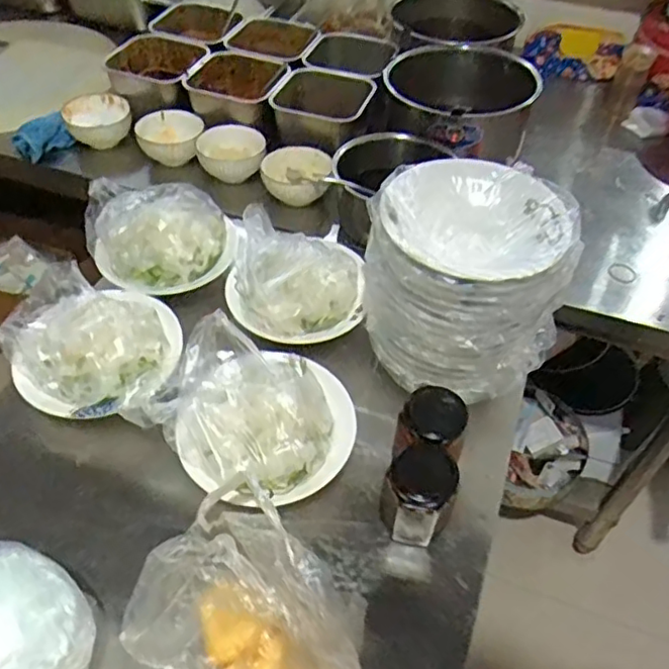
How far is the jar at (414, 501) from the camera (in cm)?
63.5
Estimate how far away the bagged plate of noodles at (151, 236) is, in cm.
84.6
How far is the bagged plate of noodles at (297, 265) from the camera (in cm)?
79.3
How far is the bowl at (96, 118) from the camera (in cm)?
112.8
